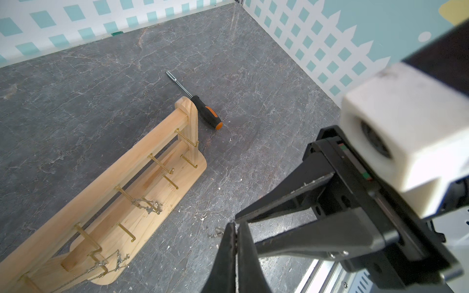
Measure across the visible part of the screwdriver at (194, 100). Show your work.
Physical size ≈ 20.7 cm
Edge pixels: (165, 71), (221, 127)
Apparent size = √((221 − 165)² + (127 − 71)²) = 79 px
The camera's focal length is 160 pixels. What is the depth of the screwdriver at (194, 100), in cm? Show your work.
Distance from the camera = focal length × physical size ÷ apparent size = 160 × 20.7 ÷ 79 = 41.9 cm
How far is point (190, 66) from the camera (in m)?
0.461
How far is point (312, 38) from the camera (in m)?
0.567
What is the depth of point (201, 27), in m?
0.534
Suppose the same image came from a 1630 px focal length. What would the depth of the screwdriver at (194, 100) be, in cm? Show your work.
Distance from the camera = focal length × physical size ÷ apparent size = 1630 × 20.7 ÷ 79 = 427.1 cm
